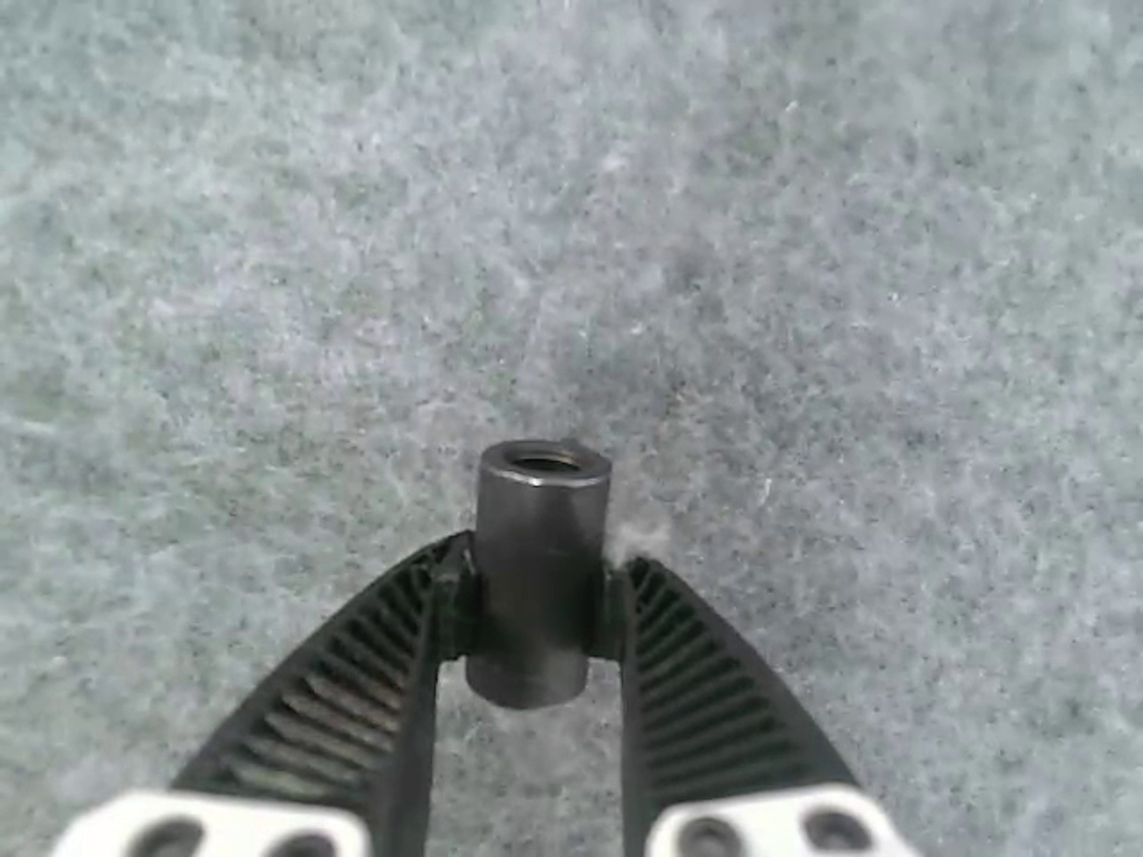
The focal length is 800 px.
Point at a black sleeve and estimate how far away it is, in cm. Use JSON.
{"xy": [540, 518], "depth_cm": 11.5}
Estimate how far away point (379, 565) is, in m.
0.14
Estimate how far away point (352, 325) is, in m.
0.14
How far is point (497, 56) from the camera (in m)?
0.14
